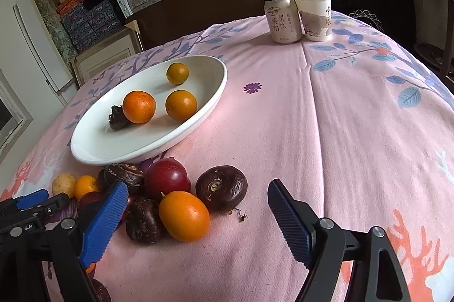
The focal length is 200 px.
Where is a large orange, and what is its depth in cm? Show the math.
Location: (181, 104)
Edge pixels: (168, 114), (193, 95)
Apparent size = sqrt((193 - 168)^2 + (114 - 95)^2) = 31 px
True size ≈ 3.6 cm
Distance from the camera = focal length * true size / apparent size = 200 * 3.6 / 31 = 23.2 cm
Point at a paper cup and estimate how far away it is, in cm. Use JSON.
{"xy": [313, 6], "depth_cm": 25.3}
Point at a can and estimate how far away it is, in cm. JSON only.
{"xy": [280, 9], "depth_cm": 29.3}
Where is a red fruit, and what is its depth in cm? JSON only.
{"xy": [167, 176], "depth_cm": 15.7}
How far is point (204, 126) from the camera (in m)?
0.243
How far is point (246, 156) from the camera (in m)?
0.187
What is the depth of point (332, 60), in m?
0.236
